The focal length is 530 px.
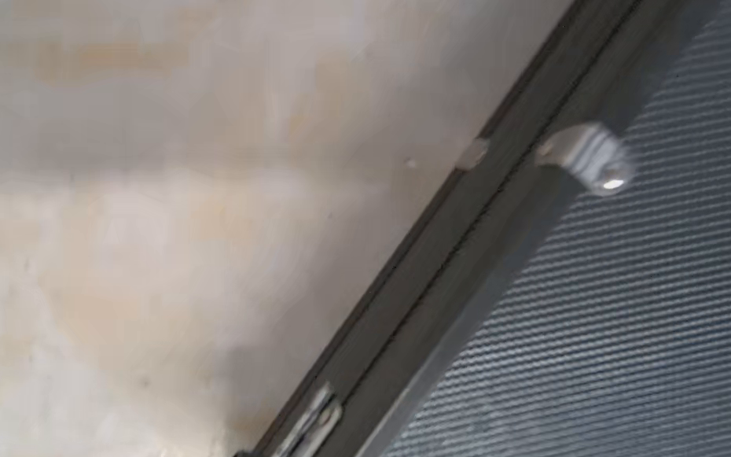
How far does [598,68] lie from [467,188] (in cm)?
4.4

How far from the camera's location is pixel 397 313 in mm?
161

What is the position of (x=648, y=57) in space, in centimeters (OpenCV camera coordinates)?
(6.4, -3.8, 14.2)

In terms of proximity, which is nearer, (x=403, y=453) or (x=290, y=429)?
(x=403, y=453)

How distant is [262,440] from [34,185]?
11.6cm

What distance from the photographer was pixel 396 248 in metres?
0.192

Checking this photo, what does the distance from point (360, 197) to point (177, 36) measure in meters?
0.080

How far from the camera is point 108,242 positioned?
16.7 centimetres

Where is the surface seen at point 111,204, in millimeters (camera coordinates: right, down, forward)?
(-86, -7, 165)

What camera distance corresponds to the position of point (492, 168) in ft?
0.553

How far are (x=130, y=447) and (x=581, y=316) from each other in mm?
150

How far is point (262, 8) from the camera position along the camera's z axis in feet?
0.562

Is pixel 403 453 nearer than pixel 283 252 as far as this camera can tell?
Yes

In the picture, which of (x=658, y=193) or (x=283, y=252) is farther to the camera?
(x=283, y=252)

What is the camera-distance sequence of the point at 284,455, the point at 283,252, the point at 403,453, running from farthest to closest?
the point at 283,252 → the point at 284,455 → the point at 403,453

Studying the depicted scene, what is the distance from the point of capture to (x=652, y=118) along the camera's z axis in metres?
0.145

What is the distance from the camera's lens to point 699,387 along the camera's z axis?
16.1 cm

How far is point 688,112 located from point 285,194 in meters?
0.110

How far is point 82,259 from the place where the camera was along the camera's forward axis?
165 millimetres

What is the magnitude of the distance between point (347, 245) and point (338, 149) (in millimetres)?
32

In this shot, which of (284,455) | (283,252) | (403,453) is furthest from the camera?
(283,252)

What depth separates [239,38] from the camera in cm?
17.0

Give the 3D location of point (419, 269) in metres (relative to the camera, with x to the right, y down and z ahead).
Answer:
(0.014, 0.012, 0.165)
